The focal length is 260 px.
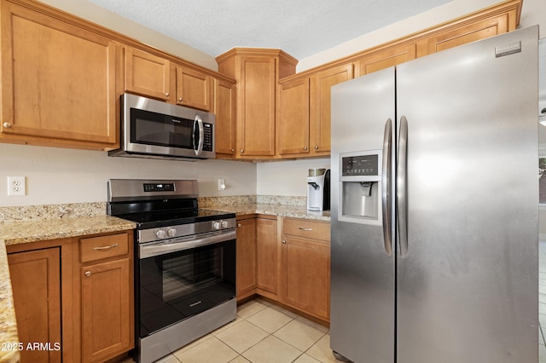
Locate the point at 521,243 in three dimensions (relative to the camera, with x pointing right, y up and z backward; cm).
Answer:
(106, -26, -109)

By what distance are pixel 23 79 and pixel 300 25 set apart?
6.56 feet

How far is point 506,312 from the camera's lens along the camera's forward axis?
1125 millimetres

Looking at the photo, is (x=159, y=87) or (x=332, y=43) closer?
(x=159, y=87)

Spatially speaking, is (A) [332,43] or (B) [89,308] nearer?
(B) [89,308]

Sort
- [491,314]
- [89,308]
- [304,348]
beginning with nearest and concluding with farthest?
[491,314], [89,308], [304,348]

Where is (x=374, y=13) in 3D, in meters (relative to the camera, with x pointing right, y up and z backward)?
(0.82, 1.37, -2.10)

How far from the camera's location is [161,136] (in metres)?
2.01

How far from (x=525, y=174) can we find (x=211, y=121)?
2.13 m

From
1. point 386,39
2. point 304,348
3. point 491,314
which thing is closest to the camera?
point 491,314

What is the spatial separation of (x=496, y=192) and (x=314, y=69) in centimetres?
177

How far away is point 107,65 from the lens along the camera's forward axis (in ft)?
5.85

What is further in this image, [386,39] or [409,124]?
[386,39]

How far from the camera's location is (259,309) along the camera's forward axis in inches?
93.7

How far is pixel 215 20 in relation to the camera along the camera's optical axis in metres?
2.19

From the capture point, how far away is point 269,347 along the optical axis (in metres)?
1.86

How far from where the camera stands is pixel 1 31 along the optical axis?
1.39 metres

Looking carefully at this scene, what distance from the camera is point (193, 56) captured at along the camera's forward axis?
105 inches

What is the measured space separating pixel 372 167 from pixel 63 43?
2053mm

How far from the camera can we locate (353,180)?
62.7 inches

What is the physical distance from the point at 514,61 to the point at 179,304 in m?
2.30

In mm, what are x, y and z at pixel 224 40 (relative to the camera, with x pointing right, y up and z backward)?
(-468, 1372, -2502)

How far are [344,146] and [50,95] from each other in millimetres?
1838
